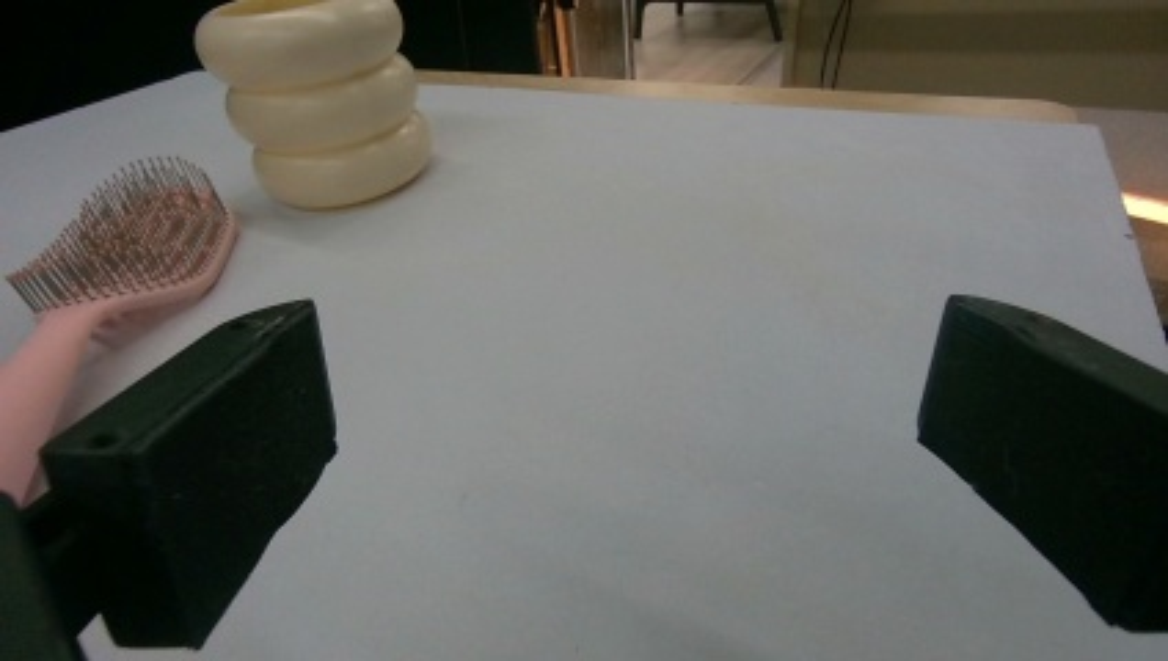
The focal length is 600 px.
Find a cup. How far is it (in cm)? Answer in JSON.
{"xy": [320, 97], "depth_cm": 29.8}
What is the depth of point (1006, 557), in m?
0.139
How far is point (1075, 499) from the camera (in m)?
0.068
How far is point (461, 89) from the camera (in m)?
0.499
